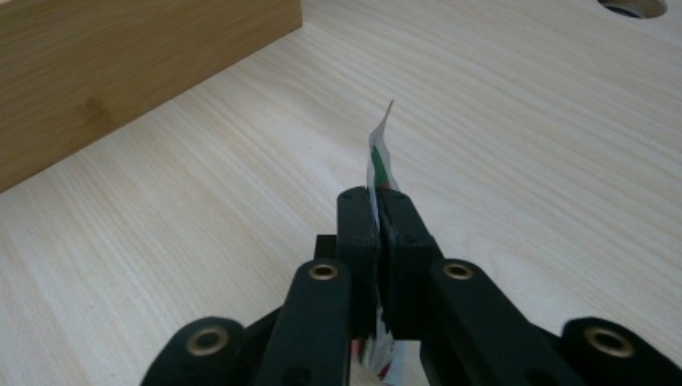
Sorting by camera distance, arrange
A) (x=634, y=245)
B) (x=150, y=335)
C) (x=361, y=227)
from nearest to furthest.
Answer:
(x=361, y=227)
(x=150, y=335)
(x=634, y=245)

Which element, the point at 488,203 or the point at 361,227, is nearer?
the point at 361,227

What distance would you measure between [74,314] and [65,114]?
0.099m

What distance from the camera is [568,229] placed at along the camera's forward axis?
0.538ft

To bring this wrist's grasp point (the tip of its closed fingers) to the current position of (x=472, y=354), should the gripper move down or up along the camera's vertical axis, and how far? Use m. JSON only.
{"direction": "down", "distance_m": 0.018}

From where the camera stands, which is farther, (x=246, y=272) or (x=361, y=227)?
(x=246, y=272)

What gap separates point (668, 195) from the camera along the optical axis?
0.174m

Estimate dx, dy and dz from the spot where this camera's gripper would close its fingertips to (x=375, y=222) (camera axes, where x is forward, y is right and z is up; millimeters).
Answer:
(-23, 0, -1)

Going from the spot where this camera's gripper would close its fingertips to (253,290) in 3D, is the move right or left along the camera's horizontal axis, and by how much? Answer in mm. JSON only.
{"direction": "left", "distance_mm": 46}

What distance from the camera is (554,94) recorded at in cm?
21.5

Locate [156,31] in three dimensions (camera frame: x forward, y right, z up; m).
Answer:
(0.182, -0.096, 0.085)

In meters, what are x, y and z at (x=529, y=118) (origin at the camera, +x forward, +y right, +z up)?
(0.204, 0.111, 0.044)

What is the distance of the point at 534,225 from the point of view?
0.165m

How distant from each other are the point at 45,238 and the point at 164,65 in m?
0.107

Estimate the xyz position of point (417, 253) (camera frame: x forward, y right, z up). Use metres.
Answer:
(0.076, 0.017, -0.013)

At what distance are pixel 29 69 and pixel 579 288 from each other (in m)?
0.258

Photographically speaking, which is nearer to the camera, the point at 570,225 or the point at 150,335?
the point at 150,335

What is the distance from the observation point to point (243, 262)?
15.5 centimetres

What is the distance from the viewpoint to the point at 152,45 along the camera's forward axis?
7.29 inches

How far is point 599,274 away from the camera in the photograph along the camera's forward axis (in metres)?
0.152

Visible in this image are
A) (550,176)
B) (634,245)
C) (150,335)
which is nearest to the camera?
(150,335)

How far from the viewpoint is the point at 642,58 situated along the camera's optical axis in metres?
0.234

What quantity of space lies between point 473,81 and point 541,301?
5.45 inches

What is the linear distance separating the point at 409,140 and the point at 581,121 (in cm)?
10.3

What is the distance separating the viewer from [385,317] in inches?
3.22

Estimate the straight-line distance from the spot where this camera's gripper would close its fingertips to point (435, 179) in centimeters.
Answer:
7.9

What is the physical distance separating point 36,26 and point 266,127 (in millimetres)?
106
